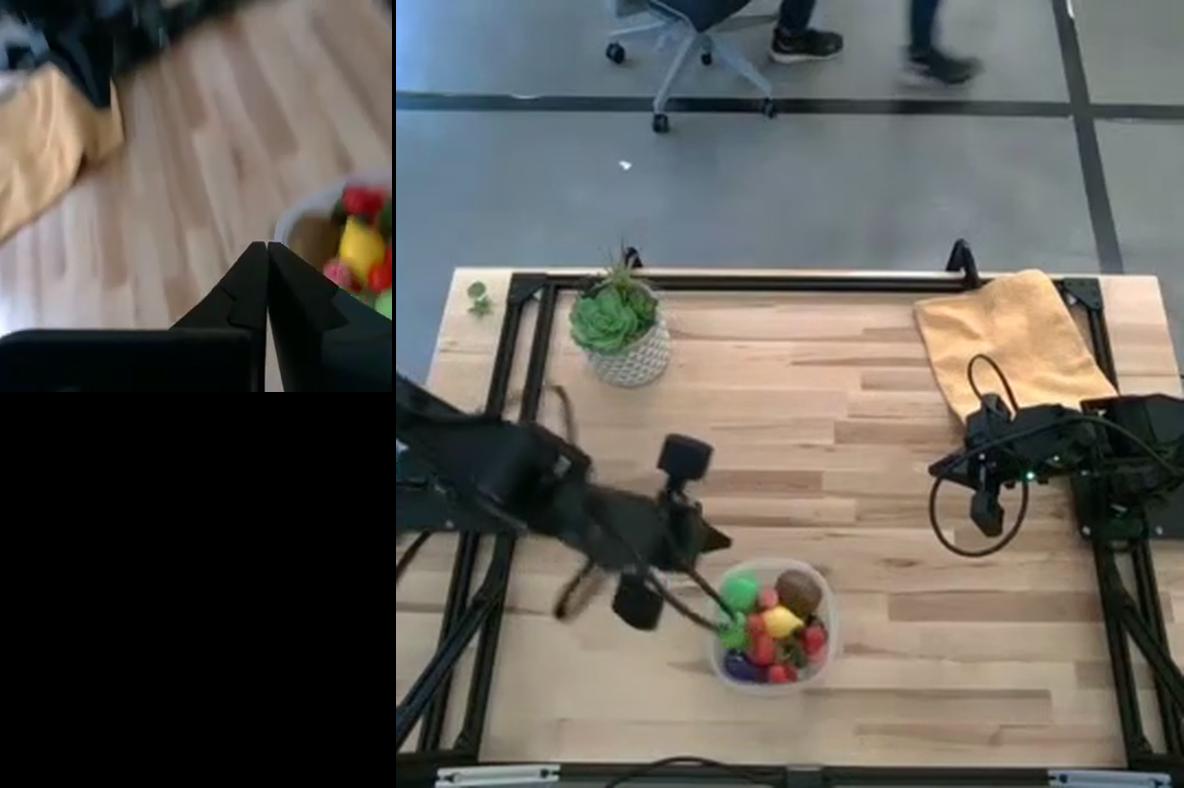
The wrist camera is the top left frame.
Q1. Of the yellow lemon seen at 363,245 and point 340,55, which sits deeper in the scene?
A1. Point 340,55, I'd say.

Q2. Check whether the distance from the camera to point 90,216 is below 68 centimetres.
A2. Yep.

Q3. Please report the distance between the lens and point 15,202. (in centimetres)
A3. The camera is 59.0 centimetres from point 15,202.

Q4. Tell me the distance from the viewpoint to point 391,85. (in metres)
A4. Approximately 0.394 metres.

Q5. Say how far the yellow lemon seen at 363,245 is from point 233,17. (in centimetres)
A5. My estimate is 42.1 centimetres.

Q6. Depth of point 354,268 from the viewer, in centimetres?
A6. About 30.1 centimetres.

